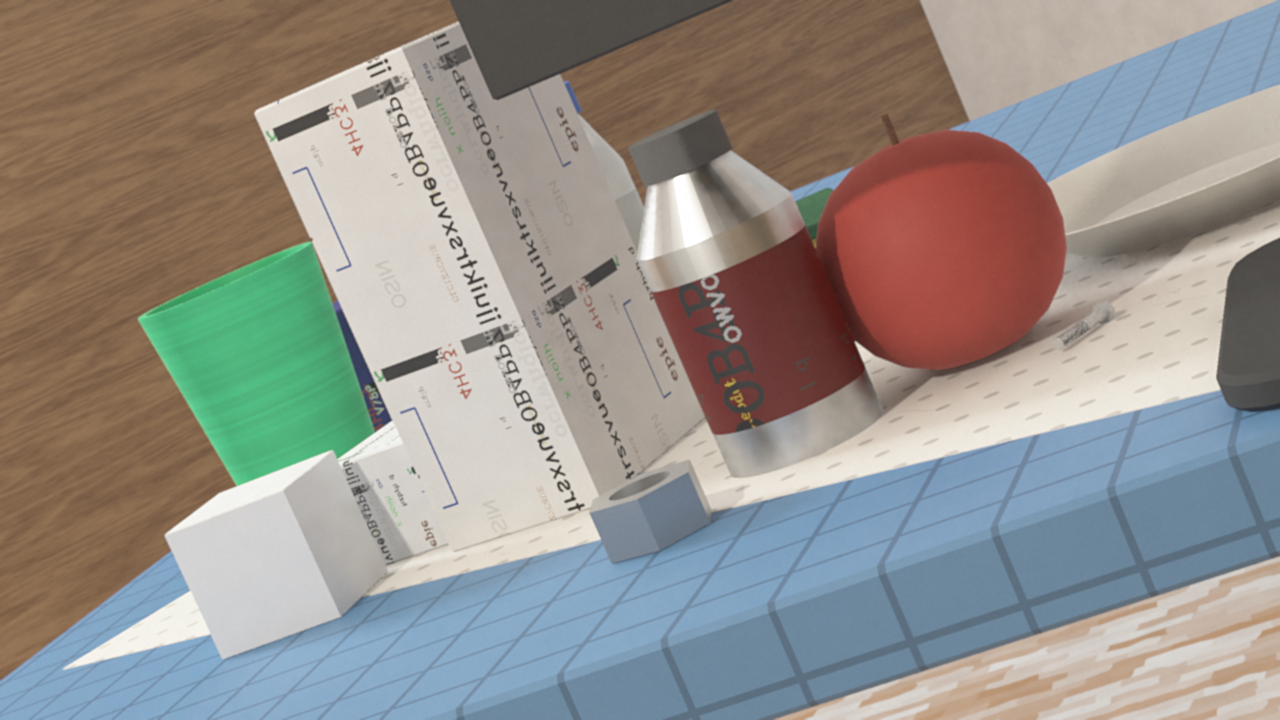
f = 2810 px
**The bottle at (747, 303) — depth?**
approximately 86 centimeters

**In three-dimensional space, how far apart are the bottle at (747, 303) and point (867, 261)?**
approximately 4 centimeters

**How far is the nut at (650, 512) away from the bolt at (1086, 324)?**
approximately 15 centimeters

